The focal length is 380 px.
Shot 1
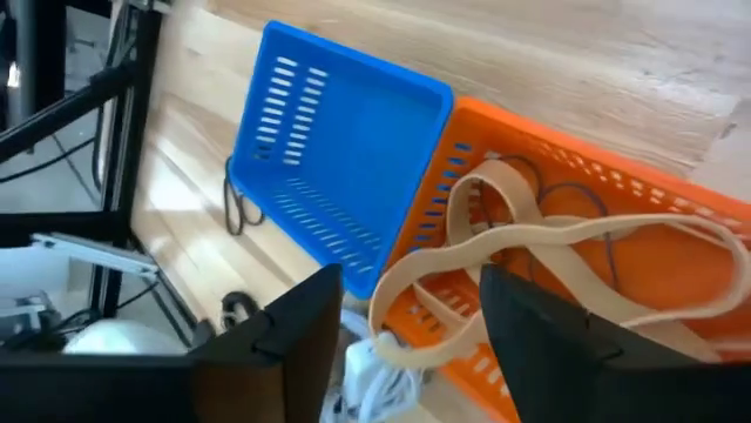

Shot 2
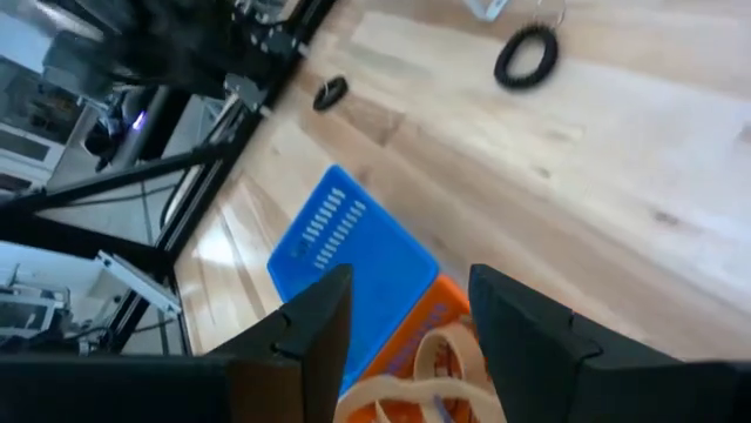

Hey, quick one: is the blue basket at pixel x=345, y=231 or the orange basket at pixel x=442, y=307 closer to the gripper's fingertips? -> orange basket
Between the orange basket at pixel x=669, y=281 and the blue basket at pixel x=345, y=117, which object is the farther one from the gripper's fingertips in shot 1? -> blue basket
